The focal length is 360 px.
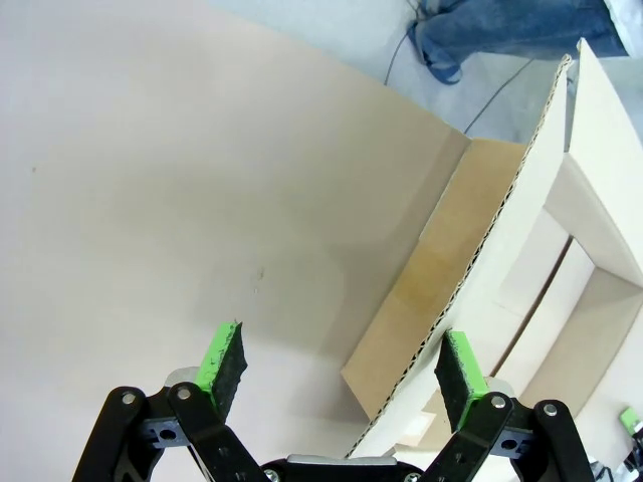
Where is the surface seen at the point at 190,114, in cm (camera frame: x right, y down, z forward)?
(-8.9, -8.9, 22.6)

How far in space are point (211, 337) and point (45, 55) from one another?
25.3 centimetres

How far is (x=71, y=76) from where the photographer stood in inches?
7.35

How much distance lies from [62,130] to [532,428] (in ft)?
0.970

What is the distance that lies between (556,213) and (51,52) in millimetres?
488

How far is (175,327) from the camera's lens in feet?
0.874

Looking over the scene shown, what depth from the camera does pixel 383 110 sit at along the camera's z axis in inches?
10.67

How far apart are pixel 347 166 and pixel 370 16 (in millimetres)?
982

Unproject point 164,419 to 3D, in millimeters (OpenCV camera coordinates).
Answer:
(-44, 48, 87)

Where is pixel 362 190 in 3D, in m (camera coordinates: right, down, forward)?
(0.032, -0.045, 0.285)

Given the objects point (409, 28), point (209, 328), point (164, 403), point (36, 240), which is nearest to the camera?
point (164, 403)

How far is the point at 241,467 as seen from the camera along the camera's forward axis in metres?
0.068

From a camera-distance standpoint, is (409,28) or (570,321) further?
(409,28)

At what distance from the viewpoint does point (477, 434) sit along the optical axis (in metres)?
0.080

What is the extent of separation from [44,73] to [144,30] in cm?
7.8

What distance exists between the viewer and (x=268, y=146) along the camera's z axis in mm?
251

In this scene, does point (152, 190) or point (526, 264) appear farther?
point (526, 264)

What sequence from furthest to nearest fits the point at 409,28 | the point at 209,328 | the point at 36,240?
the point at 409,28 > the point at 209,328 > the point at 36,240

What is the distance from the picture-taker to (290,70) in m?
0.239

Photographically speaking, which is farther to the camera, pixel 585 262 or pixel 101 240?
pixel 585 262

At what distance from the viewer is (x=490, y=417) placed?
86 millimetres

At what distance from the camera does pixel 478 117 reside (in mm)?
1228

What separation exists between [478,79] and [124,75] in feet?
4.325
